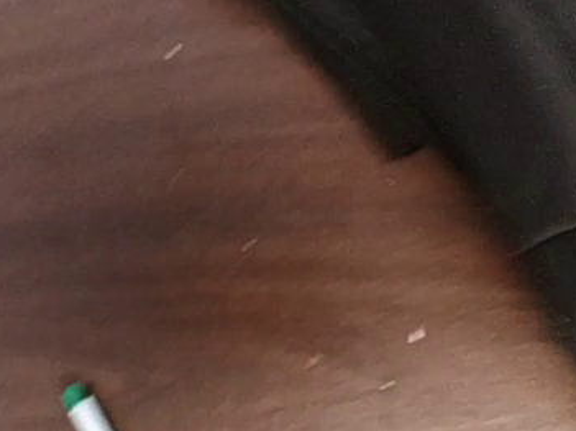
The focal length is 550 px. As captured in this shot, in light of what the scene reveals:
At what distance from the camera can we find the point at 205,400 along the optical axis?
19.9 cm

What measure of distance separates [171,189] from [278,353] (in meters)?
0.077

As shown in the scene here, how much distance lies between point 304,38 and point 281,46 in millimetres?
11

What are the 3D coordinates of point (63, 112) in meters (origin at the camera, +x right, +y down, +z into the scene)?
(-0.097, -0.047, 0.226)

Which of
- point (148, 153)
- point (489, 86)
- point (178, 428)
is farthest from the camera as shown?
point (148, 153)

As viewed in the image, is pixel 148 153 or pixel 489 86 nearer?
pixel 489 86

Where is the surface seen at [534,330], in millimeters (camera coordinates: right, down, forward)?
(96, 42, 197)

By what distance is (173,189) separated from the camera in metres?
0.216

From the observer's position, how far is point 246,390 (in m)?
0.199

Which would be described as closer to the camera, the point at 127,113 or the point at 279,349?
the point at 279,349

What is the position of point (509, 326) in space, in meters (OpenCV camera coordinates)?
(0.086, 0.041, 0.198)

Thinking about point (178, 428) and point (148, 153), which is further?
point (148, 153)

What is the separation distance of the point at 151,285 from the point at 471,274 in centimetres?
12.4

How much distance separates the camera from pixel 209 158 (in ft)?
0.714

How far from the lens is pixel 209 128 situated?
220mm

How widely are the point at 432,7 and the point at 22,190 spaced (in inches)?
6.99

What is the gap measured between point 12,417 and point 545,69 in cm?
23.1

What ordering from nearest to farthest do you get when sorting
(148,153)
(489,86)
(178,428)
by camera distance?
(489,86) < (178,428) < (148,153)

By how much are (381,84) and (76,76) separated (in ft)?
0.430

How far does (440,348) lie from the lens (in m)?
0.198

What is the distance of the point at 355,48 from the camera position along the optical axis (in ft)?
0.687

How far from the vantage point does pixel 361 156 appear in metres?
0.214

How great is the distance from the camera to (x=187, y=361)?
0.663 ft
